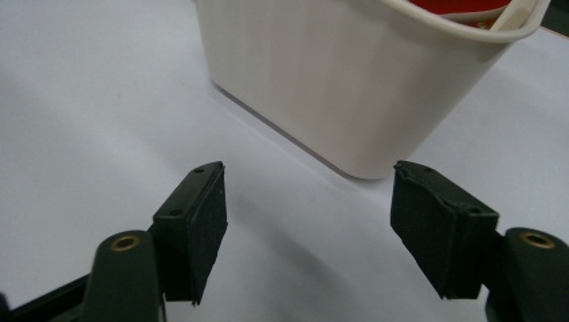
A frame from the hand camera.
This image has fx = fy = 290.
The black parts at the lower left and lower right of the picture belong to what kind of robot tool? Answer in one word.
Gripper
From where this photo was taken, how far away is point [230, 212]? Measure in inches.
5.4
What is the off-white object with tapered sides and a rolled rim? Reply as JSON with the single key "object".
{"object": "plastic tub"}
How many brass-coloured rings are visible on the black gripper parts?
Two rings
Can you tell if point [235, 205] is closer to the camera than point [422, 54]?
No.
How far is point [101, 94] from where the picture was taken? Measure in inches.
6.6
Depth reading at the white tub at [349, 86]? Measure in inches.
4.4
